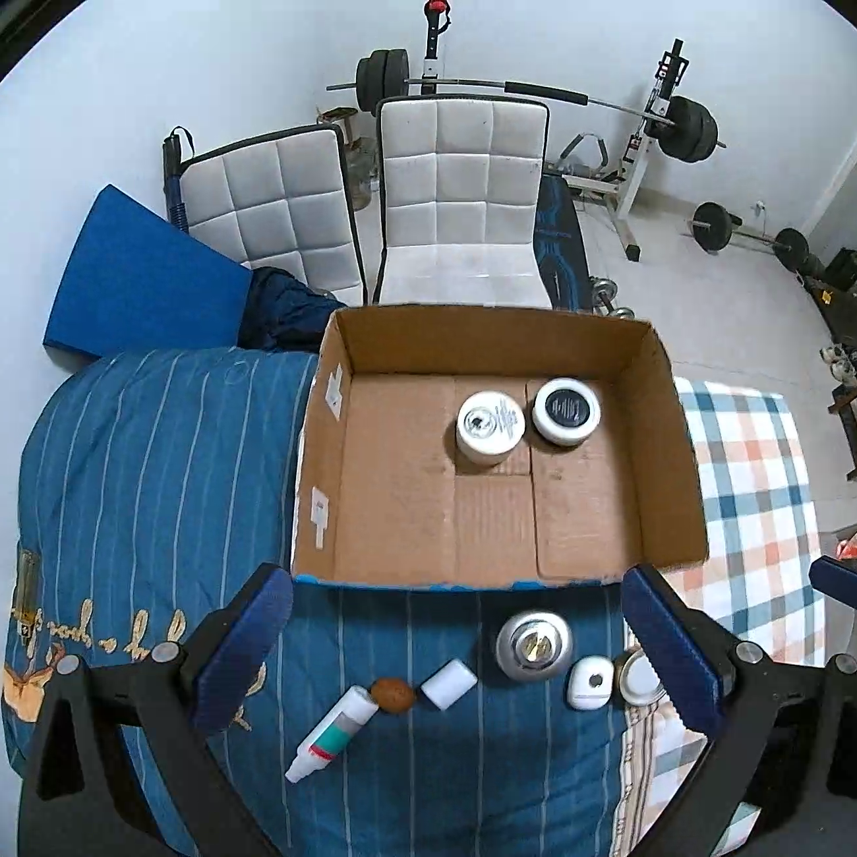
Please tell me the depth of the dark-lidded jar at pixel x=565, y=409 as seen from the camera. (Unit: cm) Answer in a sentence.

The depth of the dark-lidded jar at pixel x=565, y=409 is 41.3 cm.

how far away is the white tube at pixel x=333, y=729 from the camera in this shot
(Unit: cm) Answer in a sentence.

The estimated depth of the white tube at pixel x=333, y=729 from the camera is 28.9 cm.

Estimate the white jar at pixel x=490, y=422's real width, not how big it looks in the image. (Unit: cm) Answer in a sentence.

A grasp on the white jar at pixel x=490, y=422 requires a jaw opening of about 7.6 cm.

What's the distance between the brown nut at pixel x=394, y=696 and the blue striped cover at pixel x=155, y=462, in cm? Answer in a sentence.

The 3D distance between the brown nut at pixel x=394, y=696 and the blue striped cover at pixel x=155, y=462 comes to 37.2 cm.

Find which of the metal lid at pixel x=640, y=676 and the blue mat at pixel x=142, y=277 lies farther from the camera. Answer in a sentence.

Checking the metal lid at pixel x=640, y=676 against the blue mat at pixel x=142, y=277, the farther from the camera turns out to be the blue mat.

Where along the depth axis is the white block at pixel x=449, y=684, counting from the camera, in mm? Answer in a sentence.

The estimated depth of the white block at pixel x=449, y=684 from the camera is 319 mm.

